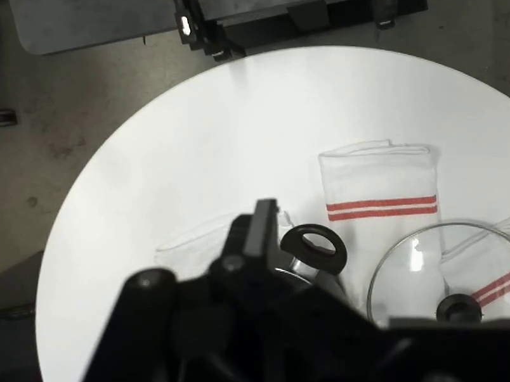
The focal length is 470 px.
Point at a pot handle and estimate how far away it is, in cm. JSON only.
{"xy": [330, 259], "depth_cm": 57.0}
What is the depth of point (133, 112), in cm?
149.2
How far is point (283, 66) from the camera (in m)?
0.66
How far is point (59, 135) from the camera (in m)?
1.53
